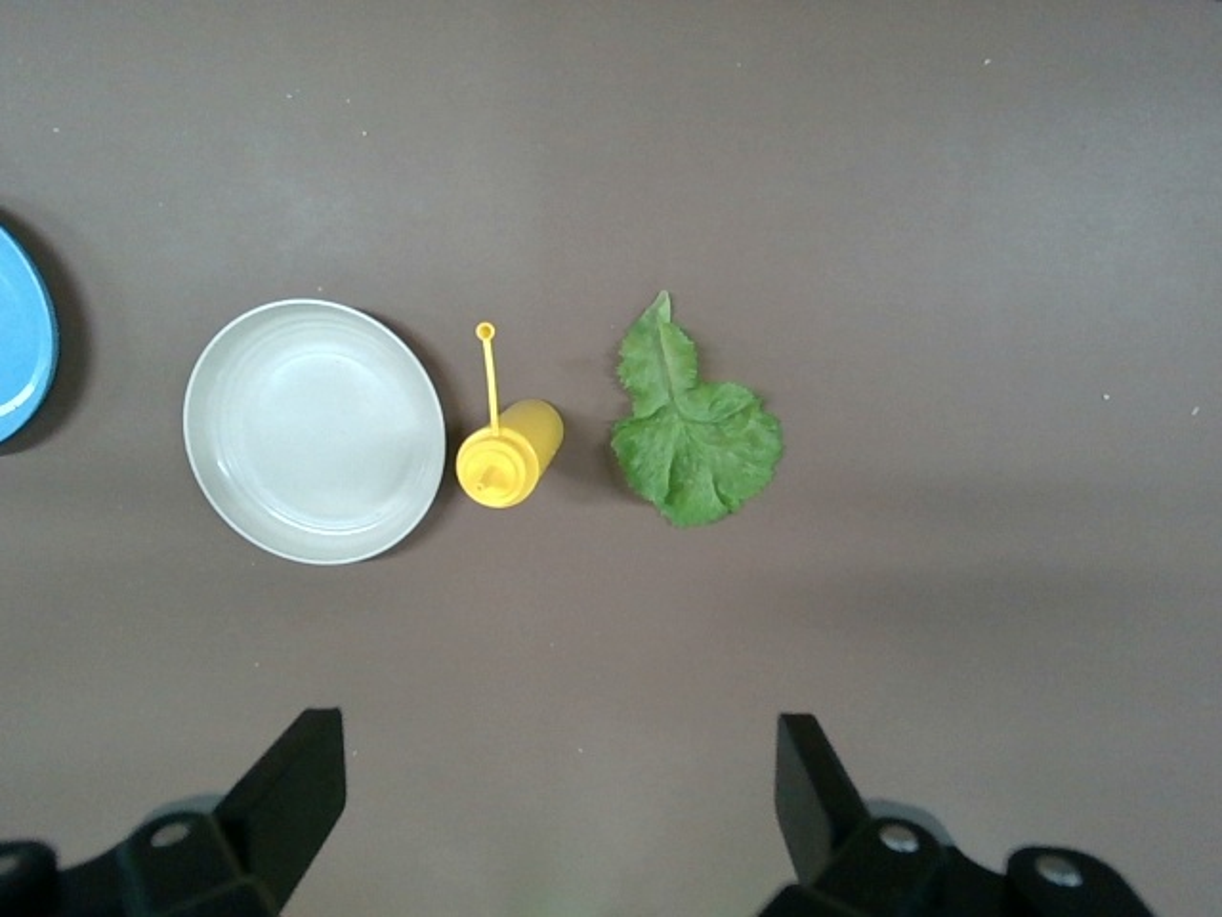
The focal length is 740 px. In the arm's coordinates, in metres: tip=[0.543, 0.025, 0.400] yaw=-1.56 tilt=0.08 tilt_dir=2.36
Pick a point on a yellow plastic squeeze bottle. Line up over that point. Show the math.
Yellow plastic squeeze bottle: at (503, 463)
Where the gripper would land: (625, 454)
Error right in the image: about -0.063 m
Error up in the image: about 0.017 m
Image right, in the arm's axes = (cos(yaw), sin(yaw)) = (cos(-1.56), sin(-1.56)) = (0.011, -1.000)
Image up, in the arm's axes = (-sin(yaw), cos(yaw)) = (1.000, 0.011)
Move = error right * image right + error up * image up = -0.063 * (0.011, -1.000) + 0.017 * (1.000, 0.011) = (0.016, 0.063) m
New position = tip + move = (0.543, 0.025) + (0.016, 0.063) = (0.559, 0.088) m
Length of the move = sqrt(0.016^2 + 0.063^2) = 0.065 m
Lined up to begin with (within 0.02 m)? 0.065 >= 0.02, so no
